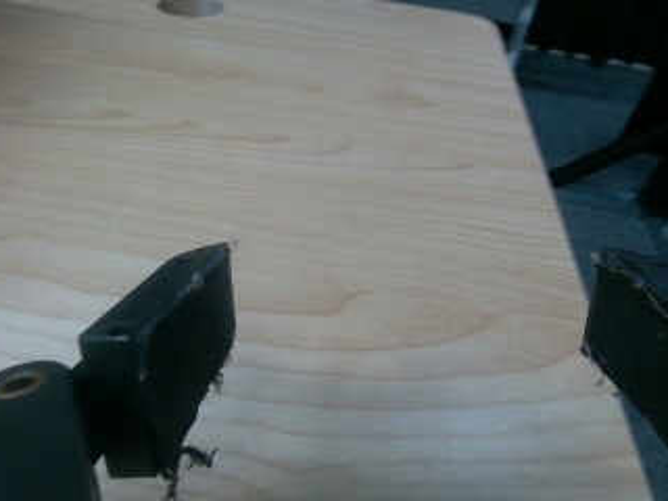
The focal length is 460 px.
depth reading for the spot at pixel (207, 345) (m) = 0.085
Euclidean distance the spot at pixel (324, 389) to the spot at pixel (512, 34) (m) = 1.606
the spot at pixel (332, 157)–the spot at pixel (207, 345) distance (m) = 0.163
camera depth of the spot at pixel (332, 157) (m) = 0.233
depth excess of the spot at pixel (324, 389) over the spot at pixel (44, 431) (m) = 0.090
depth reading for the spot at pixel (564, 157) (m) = 1.410
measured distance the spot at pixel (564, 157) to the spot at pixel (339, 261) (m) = 1.466
